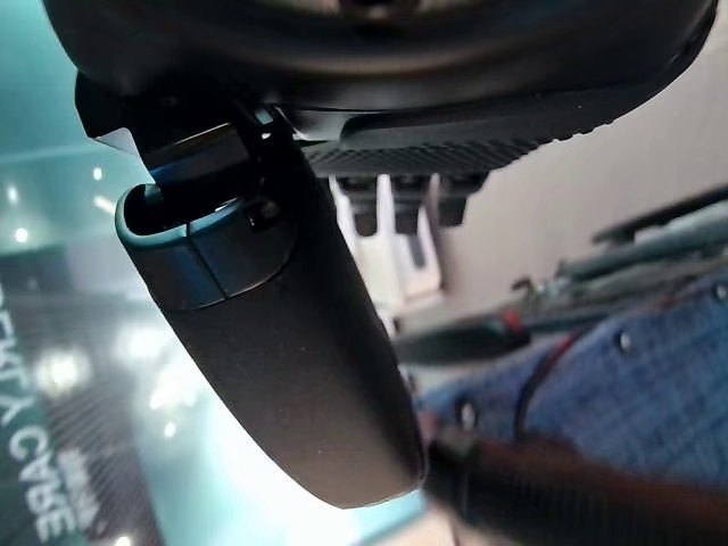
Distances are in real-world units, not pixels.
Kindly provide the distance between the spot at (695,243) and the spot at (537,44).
about 30.5 cm

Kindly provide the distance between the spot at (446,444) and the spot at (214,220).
about 8.9 cm

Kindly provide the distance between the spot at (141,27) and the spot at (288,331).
about 4.9 cm

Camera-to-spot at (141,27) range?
about 4.2 cm

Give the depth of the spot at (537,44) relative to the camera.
about 5.2 cm

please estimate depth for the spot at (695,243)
about 25.6 cm

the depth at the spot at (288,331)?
about 6.7 cm

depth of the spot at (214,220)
about 5.0 cm

